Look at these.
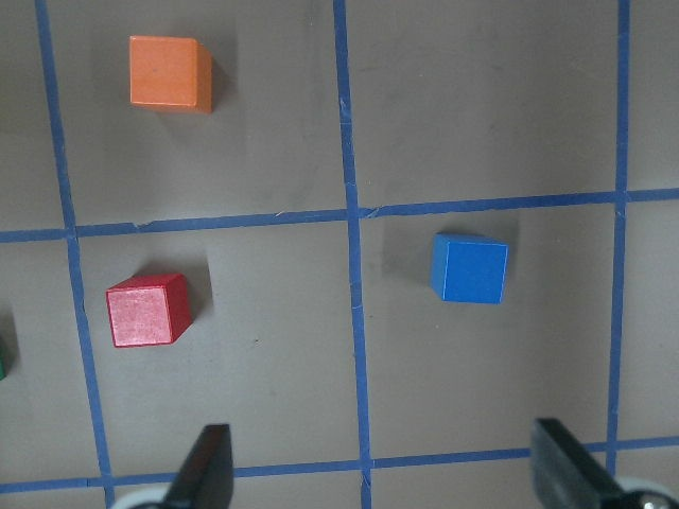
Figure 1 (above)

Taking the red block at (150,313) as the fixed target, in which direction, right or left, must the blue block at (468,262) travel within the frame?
Left
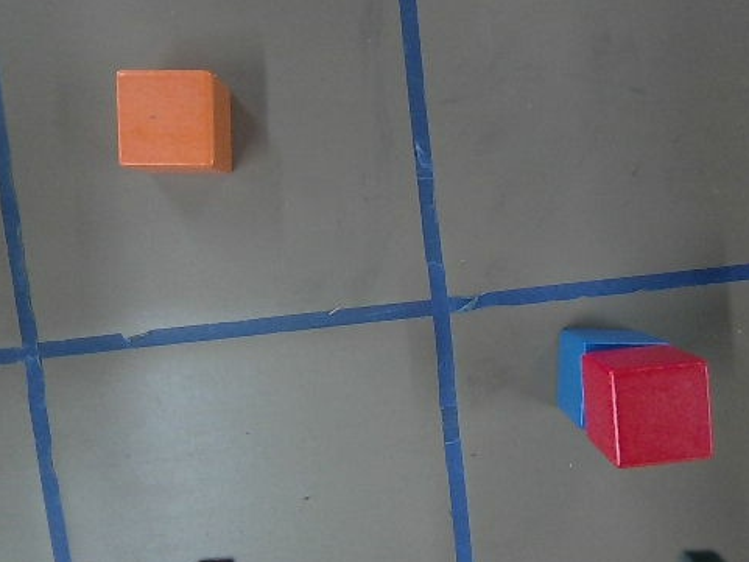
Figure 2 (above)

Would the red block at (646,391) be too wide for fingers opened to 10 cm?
No
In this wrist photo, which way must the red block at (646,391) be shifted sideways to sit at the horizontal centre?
Left
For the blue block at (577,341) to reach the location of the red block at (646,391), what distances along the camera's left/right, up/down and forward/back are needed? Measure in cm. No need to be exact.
Right 2 cm, down 2 cm, back 6 cm
